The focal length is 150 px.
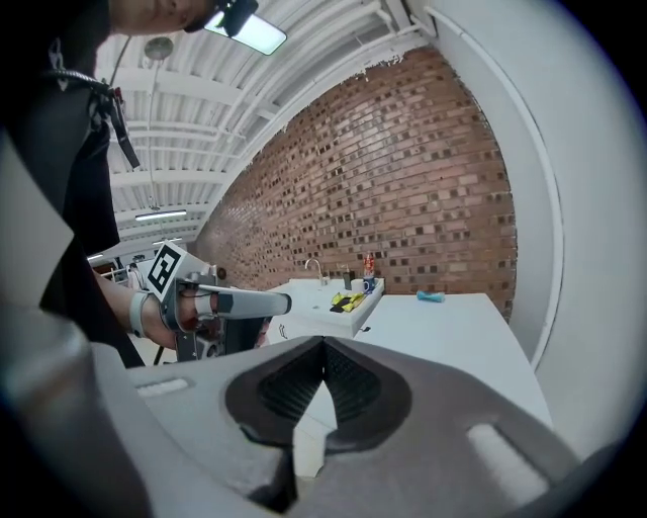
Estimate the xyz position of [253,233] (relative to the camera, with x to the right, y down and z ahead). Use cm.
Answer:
(-100.0, -37.4, 200.6)

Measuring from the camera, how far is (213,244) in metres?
3.42

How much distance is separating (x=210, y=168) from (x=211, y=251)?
2336mm

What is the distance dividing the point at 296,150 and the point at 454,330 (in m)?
1.74

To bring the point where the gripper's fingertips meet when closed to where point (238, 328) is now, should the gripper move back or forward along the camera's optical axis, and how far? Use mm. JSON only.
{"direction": "forward", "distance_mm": 62}

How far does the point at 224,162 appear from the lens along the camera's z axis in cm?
220.2

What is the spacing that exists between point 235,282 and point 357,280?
277.9 centimetres

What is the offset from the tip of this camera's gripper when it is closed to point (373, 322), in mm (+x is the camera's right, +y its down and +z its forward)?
(231, 234, 552)

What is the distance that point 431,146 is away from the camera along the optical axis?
26.46 inches

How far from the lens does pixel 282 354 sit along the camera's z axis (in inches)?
3.12

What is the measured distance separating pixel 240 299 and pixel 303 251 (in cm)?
132.7

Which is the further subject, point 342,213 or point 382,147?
point 342,213

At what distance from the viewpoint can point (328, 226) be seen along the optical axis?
1.24m

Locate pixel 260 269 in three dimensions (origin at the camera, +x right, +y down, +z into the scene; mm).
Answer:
(-906, 136, 2051)

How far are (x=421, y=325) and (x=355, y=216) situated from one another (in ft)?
2.67

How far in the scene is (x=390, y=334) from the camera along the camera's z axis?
54.2 cm

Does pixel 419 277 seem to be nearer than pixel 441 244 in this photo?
No

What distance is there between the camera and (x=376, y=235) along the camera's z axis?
101.0 centimetres

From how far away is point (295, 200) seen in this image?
1.40 metres

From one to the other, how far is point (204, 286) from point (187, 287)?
0.02 metres

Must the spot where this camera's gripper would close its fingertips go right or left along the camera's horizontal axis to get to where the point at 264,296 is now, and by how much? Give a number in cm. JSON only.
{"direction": "left", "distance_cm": 5.8}

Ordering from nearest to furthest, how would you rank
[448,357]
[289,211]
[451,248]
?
[448,357] → [451,248] → [289,211]

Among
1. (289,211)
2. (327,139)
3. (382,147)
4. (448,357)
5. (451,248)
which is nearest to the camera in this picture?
(448,357)

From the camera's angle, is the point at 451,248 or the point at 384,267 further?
the point at 384,267

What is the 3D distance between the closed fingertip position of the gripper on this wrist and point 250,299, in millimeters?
84

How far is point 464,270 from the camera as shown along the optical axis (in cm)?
71.0

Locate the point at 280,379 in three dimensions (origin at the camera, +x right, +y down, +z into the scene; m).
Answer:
(-0.022, 0.059, 0.063)
